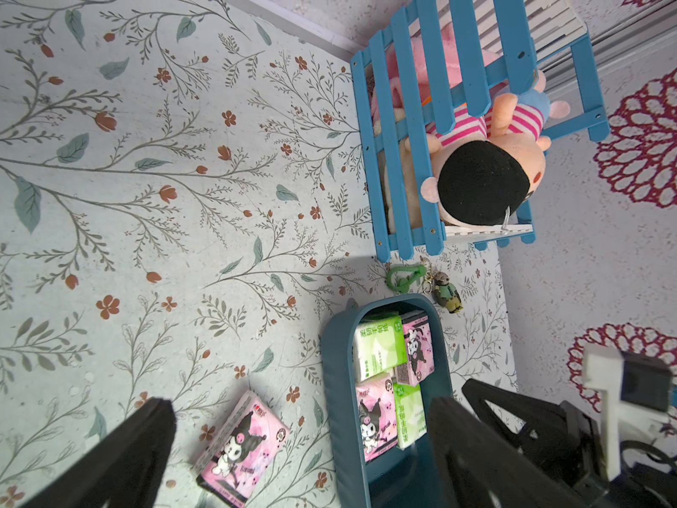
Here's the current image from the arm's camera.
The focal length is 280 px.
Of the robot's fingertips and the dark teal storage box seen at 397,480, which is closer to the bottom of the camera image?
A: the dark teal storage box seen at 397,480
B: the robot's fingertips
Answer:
A
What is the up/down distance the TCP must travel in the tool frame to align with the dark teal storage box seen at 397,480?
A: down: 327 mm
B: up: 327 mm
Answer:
A
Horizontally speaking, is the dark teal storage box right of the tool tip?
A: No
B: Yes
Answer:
B
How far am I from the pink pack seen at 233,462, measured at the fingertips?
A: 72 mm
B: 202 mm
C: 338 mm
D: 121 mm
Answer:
B
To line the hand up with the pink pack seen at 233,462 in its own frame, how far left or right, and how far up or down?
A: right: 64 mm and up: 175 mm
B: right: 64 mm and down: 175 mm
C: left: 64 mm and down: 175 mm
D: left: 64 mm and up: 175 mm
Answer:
C
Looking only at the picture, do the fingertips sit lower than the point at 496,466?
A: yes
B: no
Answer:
B
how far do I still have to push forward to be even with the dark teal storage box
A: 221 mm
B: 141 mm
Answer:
B
